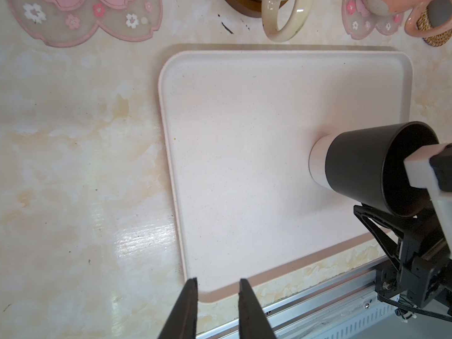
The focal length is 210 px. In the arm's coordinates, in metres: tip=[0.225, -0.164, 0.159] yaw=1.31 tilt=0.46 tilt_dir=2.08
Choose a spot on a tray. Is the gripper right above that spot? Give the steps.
Tray: at (250, 106)
Spot straight below the gripper: (170, 198)
Gap right in the picture ~ 0.096 m
Gap up in the picture ~ 0.095 m
Picture right, in the arm's axes = (cos(yaw), sin(yaw)) = (cos(1.31), sin(1.31)) = (0.258, 0.966)
Picture up, in the arm's axes = (-sin(yaw), cos(yaw)) = (-0.966, 0.258)
Move = gap right * picture right + gap up * picture up = 0.096 * (0.258, 0.966) + 0.095 * (-0.966, 0.258) = (-0.067, 0.117) m
Goal = tip + move = (0.225, -0.164) + (-0.067, 0.117) = (0.158, -0.047) m
Length of the move = sqrt((-0.067)**2 + 0.117**2) = 0.135 m
Lined up (within 0.02 m)? 0.135 >= 0.02, so no
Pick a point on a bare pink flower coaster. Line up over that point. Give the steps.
Bare pink flower coaster: at (60, 14)
Spot straight below the gripper: (170, 198)
Gap right in the picture ~ -0.086 m
Gap up in the picture ~ 0.159 m
Picture right, in the arm's axes = (cos(yaw), sin(yaw)) = (cos(1.31), sin(1.31)) = (0.258, 0.966)
Picture up, in the arm's axes = (-sin(yaw), cos(yaw)) = (-0.966, 0.258)
Move = gap right * picture right + gap up * picture up = -0.086 * (0.258, 0.966) + 0.159 * (-0.966, 0.258) = (-0.176, -0.042) m
Goal = tip + move = (0.225, -0.164) + (-0.176, -0.042) = (0.049, -0.206) m
Length of the move = sqrt((-0.176)**2 + (-0.042)**2) = 0.181 m
Lined up to begin with (within 0.02 m)? 0.181 >= 0.02, so no
